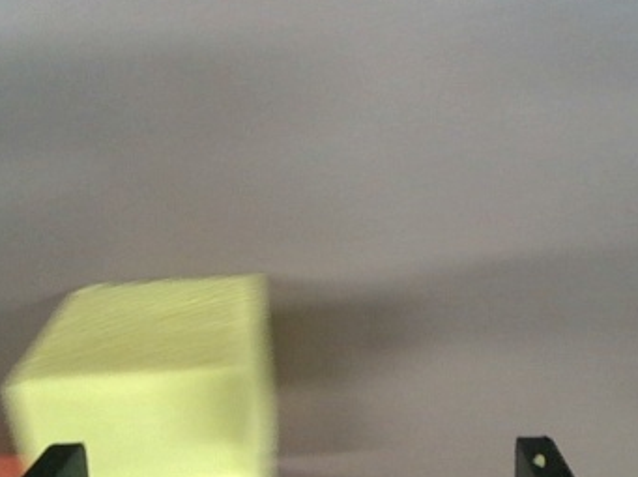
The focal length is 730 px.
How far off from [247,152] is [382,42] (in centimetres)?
5.4

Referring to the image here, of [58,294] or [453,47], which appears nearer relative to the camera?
[453,47]

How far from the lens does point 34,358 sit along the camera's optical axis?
0.20m

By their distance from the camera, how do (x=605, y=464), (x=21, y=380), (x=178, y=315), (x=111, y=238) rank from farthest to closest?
(x=605, y=464) > (x=111, y=238) > (x=178, y=315) > (x=21, y=380)

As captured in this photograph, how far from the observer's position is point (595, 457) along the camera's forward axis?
271mm

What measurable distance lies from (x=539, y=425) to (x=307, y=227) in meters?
0.11

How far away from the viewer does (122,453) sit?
189 millimetres

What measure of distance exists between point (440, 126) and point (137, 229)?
102 millimetres

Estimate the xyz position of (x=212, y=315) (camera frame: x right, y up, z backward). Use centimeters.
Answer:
(-3.1, -2.2, -21.4)

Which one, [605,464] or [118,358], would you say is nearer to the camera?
[118,358]

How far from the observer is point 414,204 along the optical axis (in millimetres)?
235

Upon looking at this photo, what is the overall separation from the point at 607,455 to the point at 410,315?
9.6 cm

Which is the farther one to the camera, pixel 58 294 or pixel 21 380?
pixel 58 294

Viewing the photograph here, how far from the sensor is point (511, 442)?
0.27 meters

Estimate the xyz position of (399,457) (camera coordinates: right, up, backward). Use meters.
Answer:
(0.030, -0.079, -0.269)

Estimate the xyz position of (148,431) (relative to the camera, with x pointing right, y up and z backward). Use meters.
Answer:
(-0.043, -0.048, -0.188)

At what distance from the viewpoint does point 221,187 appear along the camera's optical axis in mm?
230

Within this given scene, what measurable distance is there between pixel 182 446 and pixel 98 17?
0.12m

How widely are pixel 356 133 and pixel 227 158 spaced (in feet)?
0.14

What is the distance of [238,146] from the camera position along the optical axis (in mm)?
226

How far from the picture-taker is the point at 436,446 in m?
0.27

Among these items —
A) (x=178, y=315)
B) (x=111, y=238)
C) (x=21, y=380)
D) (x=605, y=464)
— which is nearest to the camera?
(x=21, y=380)

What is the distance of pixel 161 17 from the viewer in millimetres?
213
